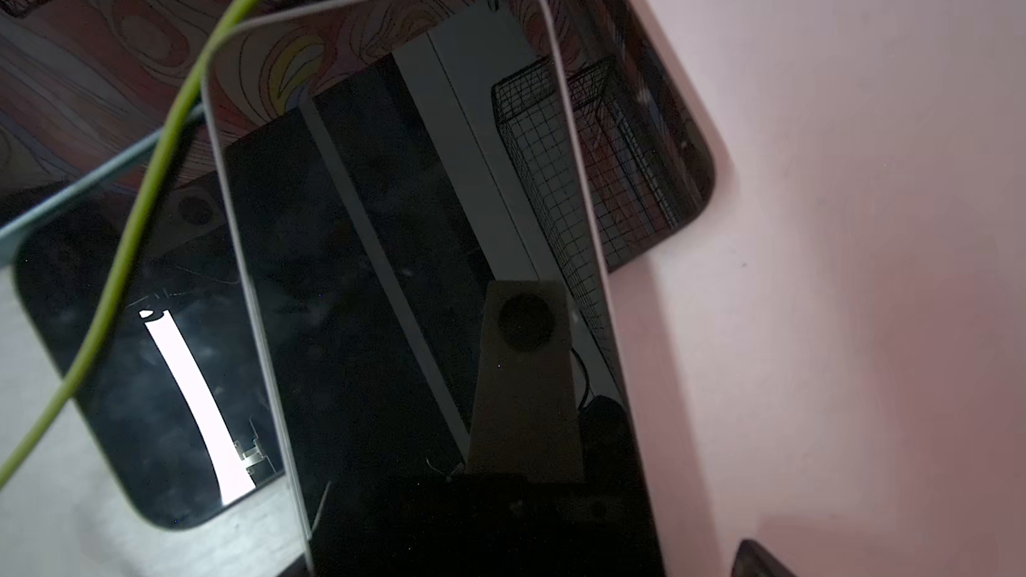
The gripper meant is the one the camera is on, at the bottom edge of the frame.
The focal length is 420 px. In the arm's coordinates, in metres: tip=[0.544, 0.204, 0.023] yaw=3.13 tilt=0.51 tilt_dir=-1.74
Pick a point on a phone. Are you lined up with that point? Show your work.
Phone: pixel (422, 249)
Where the gripper would land: (536, 549)
Gap right in the image ≈ -0.027 m
Gap up in the image ≈ 0.068 m
Image right, in the arm's axes = (cos(yaw), sin(yaw)) = (cos(3.13), sin(3.13)) = (-1.000, 0.012)
Image up, in the arm's axes = (-sin(yaw), cos(yaw)) = (-0.012, -1.000)
Move = gap right × image right + gap up × image up = -0.027 × (-1.000, 0.012) + 0.068 × (-0.012, -1.000) = (0.026, -0.068) m
New position = tip + move = (0.544, 0.204) + (0.026, -0.068) = (0.570, 0.136) m
Length of the move = √(0.026² + (-0.068)²) = 0.073 m
Lined up (within 0.02 m)? 0.073 ≥ 0.02, so no
